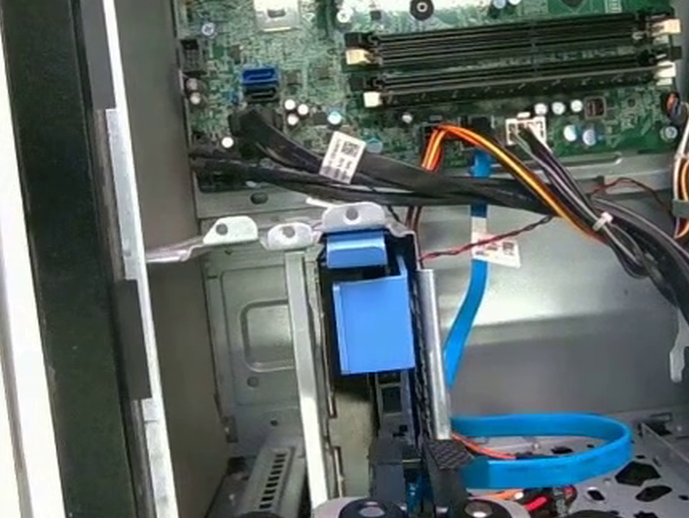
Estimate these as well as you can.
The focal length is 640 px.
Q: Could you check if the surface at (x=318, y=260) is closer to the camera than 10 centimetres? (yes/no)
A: No.
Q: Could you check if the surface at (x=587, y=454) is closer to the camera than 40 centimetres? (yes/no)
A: Yes.
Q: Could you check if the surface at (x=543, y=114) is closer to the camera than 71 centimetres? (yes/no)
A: Yes.
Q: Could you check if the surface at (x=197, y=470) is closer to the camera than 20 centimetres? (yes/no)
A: No.
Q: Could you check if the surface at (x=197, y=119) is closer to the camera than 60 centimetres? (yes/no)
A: Yes.
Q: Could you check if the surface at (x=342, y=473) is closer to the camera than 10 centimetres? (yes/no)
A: No.
